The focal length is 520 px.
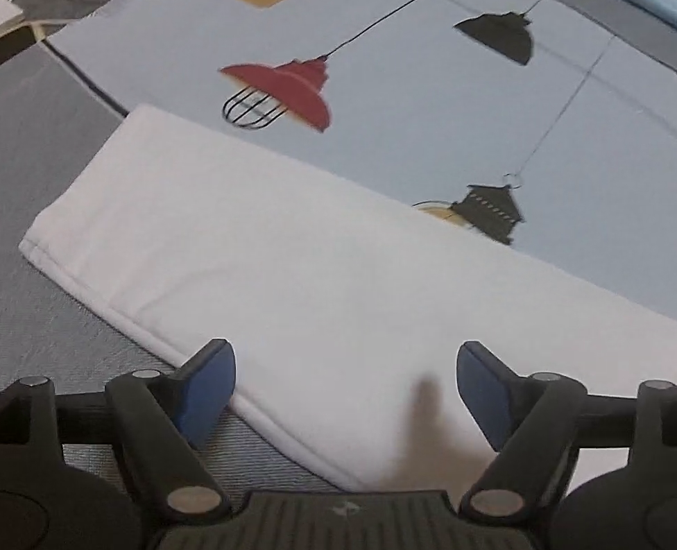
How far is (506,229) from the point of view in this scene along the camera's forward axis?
24.6cm

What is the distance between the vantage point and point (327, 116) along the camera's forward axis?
0.909 ft

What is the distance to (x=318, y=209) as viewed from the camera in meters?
0.247

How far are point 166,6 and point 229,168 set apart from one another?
0.544ft

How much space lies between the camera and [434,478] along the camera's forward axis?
7.43 inches

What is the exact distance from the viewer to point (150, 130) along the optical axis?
261 mm

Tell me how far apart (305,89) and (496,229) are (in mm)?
136

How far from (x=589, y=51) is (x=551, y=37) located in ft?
0.105

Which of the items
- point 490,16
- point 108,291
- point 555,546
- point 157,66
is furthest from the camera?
point 490,16

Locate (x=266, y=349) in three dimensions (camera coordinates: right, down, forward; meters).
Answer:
(-0.030, 0.031, 0.209)

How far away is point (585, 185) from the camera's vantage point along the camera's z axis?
0.865ft

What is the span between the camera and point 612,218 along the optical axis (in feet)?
0.832

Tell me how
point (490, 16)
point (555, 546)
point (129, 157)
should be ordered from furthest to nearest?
point (490, 16)
point (129, 157)
point (555, 546)

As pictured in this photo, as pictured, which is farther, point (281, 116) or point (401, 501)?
point (281, 116)

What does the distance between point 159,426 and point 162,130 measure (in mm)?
217

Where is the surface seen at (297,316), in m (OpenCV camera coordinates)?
(-0.017, 0.018, 0.219)

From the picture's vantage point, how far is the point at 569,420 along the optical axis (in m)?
0.085

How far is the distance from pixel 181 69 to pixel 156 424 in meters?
0.263

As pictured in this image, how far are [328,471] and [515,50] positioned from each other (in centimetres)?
29.3

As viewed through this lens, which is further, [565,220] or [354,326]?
[565,220]

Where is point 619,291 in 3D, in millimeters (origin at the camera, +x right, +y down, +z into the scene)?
(140, 11, 232)

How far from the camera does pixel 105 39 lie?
0.981 feet

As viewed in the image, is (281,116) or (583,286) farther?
(281,116)
